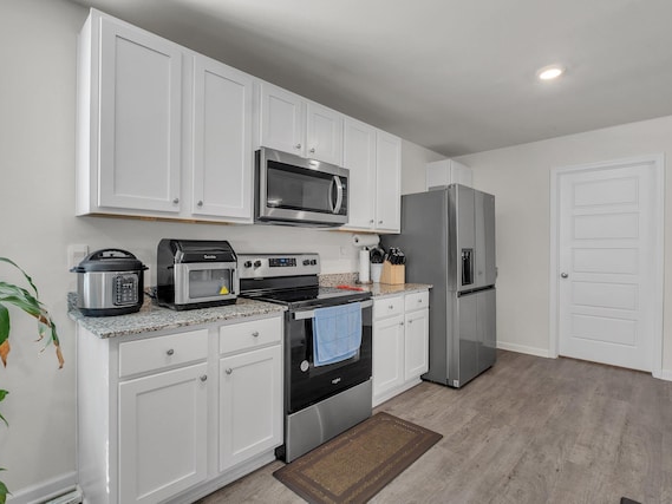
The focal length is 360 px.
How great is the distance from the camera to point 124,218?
2.05 metres

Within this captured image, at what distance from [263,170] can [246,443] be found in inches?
61.2

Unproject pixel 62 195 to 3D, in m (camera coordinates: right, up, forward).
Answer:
(-1.41, 0.29, 1.90)

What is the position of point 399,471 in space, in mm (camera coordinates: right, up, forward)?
(360, -1229, 1988)

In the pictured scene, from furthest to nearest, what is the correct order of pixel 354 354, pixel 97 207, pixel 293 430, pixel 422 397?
pixel 422 397 → pixel 354 354 → pixel 293 430 → pixel 97 207

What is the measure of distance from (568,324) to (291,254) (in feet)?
10.6

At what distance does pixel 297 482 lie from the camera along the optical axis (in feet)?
6.26

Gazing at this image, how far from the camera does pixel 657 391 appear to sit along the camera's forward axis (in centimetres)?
302

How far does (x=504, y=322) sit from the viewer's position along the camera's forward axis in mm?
4279

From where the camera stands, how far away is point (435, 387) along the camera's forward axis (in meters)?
3.18

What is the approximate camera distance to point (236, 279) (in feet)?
6.74

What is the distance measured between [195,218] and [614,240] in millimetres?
3971

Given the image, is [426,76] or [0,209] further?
[426,76]

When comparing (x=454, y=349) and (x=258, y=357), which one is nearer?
(x=258, y=357)

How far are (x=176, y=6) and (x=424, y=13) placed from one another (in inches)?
51.5

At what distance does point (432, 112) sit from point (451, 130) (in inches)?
22.3

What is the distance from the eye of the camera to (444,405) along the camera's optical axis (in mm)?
2812

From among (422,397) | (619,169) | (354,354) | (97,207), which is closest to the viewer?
(97,207)

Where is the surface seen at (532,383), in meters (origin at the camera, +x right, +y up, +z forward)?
(1.81, -1.21, 3.23)

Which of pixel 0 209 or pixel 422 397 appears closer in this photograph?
pixel 0 209

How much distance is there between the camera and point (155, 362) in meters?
1.58

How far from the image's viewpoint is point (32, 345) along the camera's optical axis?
1.83 meters

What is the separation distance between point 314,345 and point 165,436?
87 cm
